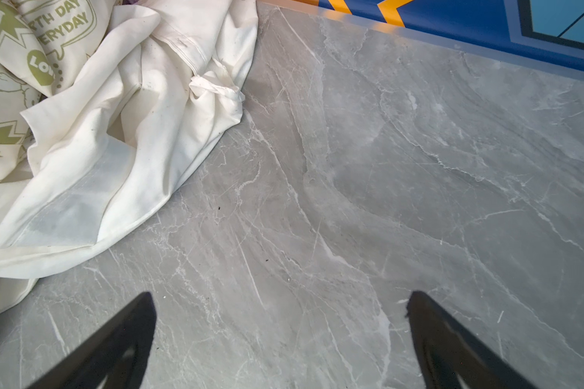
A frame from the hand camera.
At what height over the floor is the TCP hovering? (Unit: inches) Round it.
I'd estimate 6 inches.
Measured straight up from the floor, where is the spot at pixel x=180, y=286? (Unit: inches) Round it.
It's 0 inches up.
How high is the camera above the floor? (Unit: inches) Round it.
The camera is at 10 inches.
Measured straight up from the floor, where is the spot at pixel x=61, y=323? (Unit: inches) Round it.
Its height is 0 inches.
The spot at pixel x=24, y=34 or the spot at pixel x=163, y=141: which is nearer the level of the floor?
It's the spot at pixel x=163, y=141.
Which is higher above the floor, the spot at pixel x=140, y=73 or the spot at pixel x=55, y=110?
It's the spot at pixel x=55, y=110.
